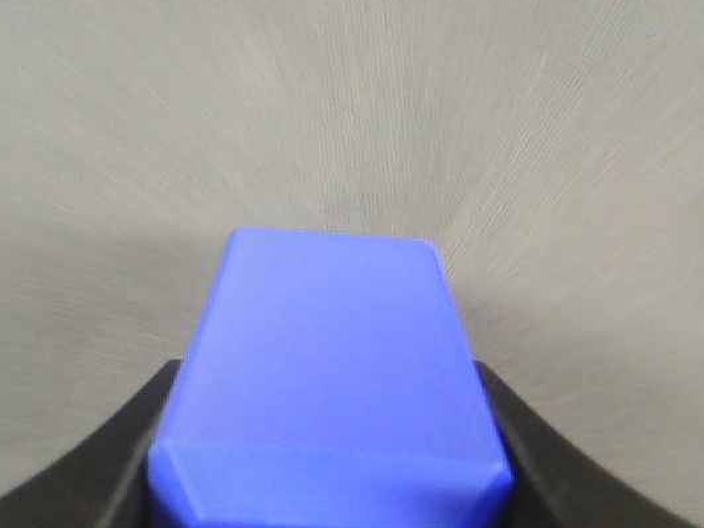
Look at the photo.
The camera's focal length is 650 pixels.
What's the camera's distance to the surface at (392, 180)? 254 millimeters
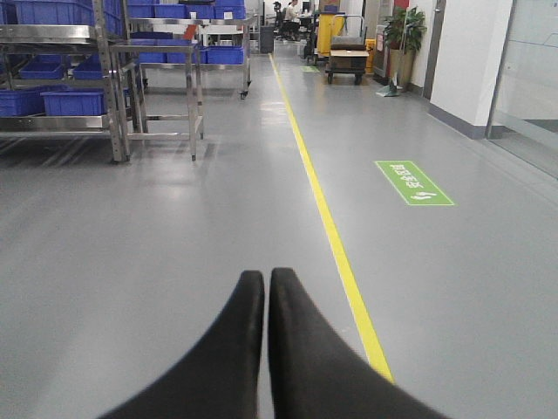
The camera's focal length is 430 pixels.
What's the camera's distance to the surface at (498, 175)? 2844 millimeters
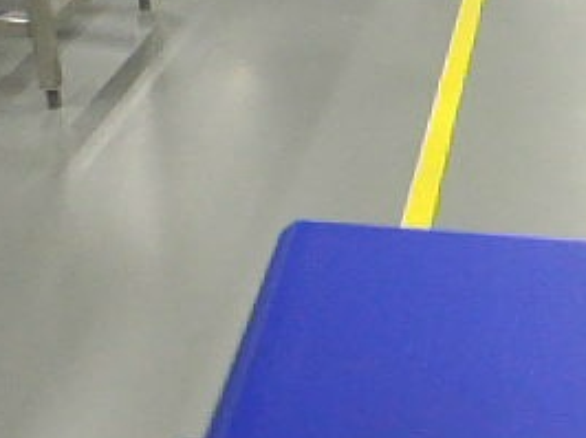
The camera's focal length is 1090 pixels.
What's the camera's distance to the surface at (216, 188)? 2108 millimeters
